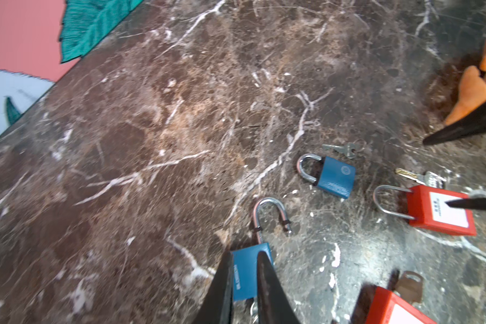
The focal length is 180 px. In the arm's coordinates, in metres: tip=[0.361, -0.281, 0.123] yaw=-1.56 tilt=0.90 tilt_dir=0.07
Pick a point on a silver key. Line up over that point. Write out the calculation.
Silver key: pixel (430, 180)
Where the gripper would land: (248, 255)
Error right in the picture ≈ 0.212 m
Error up in the picture ≈ 0.071 m
Picture right, in the arm's axes = (cos(yaw), sin(yaw)) = (cos(-1.56), sin(-1.56)) = (0.011, -1.000)
Picture up, in the arm's axes = (-sin(yaw), cos(yaw)) = (1.000, 0.011)
Move = error right * picture right + error up * picture up = 0.212 * (0.011, -1.000) + 0.071 * (1.000, 0.011) = (0.073, -0.211) m
Goal = tip + move = (0.361, -0.281) + (0.073, -0.211) = (0.434, -0.492) m
Length of the move = sqrt(0.073^2 + (-0.211)^2) = 0.223 m
Lined up already (within 0.02 m)? 0.223 >= 0.02, so no
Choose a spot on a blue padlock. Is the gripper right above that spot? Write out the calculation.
Blue padlock: pixel (334, 182)
Where the gripper would land: (248, 255)
Error right in the picture ≈ 0.097 m
Error up in the picture ≈ 0.067 m
Picture right, in the arm's axes = (cos(yaw), sin(yaw)) = (cos(-1.56), sin(-1.56)) = (0.011, -1.000)
Picture up, in the arm's axes = (-sin(yaw), cos(yaw)) = (1.000, 0.011)
Move = error right * picture right + error up * picture up = 0.097 * (0.011, -1.000) + 0.067 * (1.000, 0.011) = (0.068, -0.096) m
Goal = tip + move = (0.361, -0.281) + (0.068, -0.096) = (0.429, -0.377) m
Length of the move = sqrt(0.068^2 + (-0.096)^2) = 0.118 m
Lined up (within 0.02 m)? 0.118 >= 0.02, so no
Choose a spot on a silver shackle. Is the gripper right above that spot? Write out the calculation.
Silver shackle: pixel (271, 200)
Where the gripper would land: (248, 255)
Error right in the picture ≈ 0.027 m
Error up in the picture ≈ 0.052 m
Picture right, in the arm's axes = (cos(yaw), sin(yaw)) = (cos(-1.56), sin(-1.56)) = (0.011, -1.000)
Picture up, in the arm's axes = (-sin(yaw), cos(yaw)) = (1.000, 0.011)
Move = error right * picture right + error up * picture up = 0.027 * (0.011, -1.000) + 0.052 * (1.000, 0.011) = (0.052, -0.026) m
Goal = tip + move = (0.361, -0.281) + (0.052, -0.026) = (0.413, -0.307) m
Length of the move = sqrt(0.052^2 + (-0.026)^2) = 0.058 m
Lined up (within 0.02 m)? 0.058 >= 0.02, so no
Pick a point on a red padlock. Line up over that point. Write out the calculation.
Red padlock: pixel (432, 216)
Where the gripper would land: (248, 255)
Error right in the picture ≈ 0.182 m
Error up in the picture ≈ 0.031 m
Picture right, in the arm's axes = (cos(yaw), sin(yaw)) = (cos(-1.56), sin(-1.56)) = (0.011, -1.000)
Picture up, in the arm's axes = (-sin(yaw), cos(yaw)) = (1.000, 0.011)
Move = error right * picture right + error up * picture up = 0.182 * (0.011, -1.000) + 0.031 * (1.000, 0.011) = (0.033, -0.182) m
Goal = tip + move = (0.361, -0.281) + (0.033, -0.182) = (0.394, -0.463) m
Length of the move = sqrt(0.033^2 + (-0.182)^2) = 0.185 m
Lined up already (within 0.02 m)? 0.185 >= 0.02, so no
